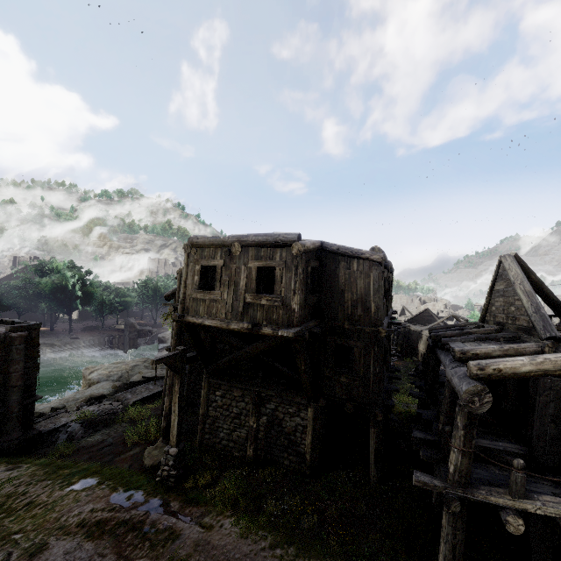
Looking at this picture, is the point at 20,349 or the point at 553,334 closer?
the point at 553,334

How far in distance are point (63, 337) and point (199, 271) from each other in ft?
163

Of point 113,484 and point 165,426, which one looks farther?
point 165,426

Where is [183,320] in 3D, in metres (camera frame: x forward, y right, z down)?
(10.40, -3.59, 1.48)

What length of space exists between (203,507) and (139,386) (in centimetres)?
1667

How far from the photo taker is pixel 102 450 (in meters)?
12.9

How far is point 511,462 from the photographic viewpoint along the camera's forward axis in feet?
23.7

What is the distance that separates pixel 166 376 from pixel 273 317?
11064 millimetres

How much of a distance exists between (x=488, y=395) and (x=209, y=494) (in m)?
8.96

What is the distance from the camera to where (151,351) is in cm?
4822

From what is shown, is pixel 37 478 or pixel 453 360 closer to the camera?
pixel 453 360

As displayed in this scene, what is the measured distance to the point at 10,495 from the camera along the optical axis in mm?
9391

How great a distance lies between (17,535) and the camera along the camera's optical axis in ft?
25.3

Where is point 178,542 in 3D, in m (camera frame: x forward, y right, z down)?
(7.39, -2.69, 6.89)

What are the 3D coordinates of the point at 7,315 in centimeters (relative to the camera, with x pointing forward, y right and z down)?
(5306, -5165, 655)

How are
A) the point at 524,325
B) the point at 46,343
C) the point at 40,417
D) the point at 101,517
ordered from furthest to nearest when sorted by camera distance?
the point at 46,343 > the point at 40,417 > the point at 524,325 > the point at 101,517

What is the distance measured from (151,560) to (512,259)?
1542cm

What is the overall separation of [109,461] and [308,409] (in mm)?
8689

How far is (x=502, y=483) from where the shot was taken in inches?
251

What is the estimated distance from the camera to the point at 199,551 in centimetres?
711

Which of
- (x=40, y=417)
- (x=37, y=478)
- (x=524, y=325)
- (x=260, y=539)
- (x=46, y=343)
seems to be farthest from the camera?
(x=46, y=343)

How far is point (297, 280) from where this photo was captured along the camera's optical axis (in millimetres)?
8820

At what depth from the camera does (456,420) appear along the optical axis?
21.1 feet
